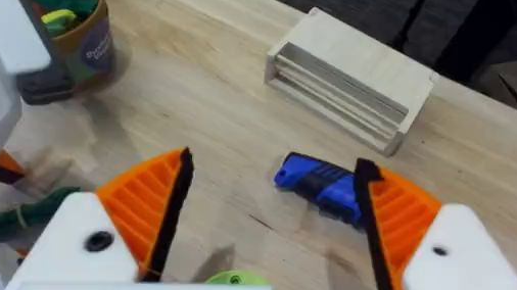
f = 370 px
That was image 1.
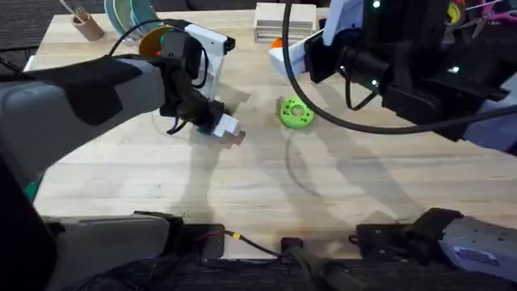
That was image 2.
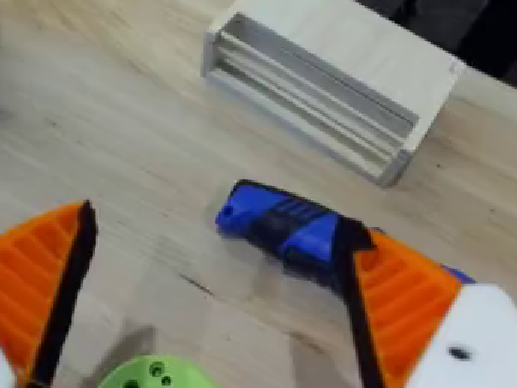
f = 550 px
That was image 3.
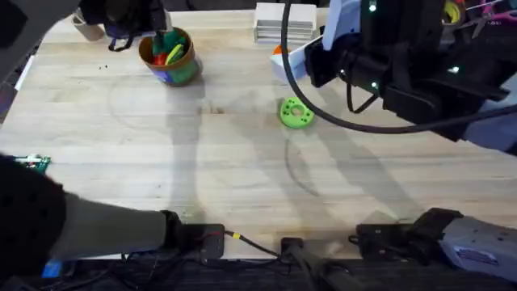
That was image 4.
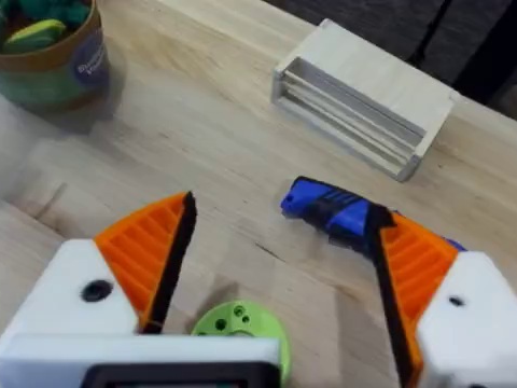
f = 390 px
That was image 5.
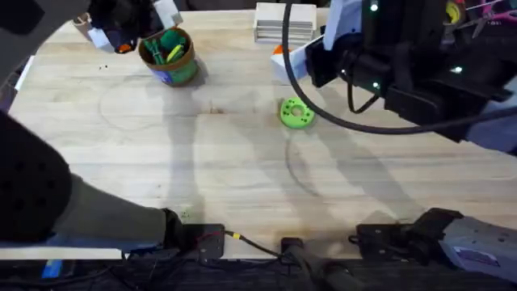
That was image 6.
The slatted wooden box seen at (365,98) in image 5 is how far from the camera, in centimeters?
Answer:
42.2 cm.
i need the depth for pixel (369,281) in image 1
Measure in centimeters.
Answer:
37.2 cm.
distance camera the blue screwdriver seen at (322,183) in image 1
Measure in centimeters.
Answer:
38.4 cm.
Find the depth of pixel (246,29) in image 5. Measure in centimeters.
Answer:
52.8 cm.
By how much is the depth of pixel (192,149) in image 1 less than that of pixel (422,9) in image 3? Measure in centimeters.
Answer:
149.3 cm.
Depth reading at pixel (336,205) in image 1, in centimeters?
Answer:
37.9 cm.
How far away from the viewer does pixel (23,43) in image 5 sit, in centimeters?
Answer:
38.3 cm.
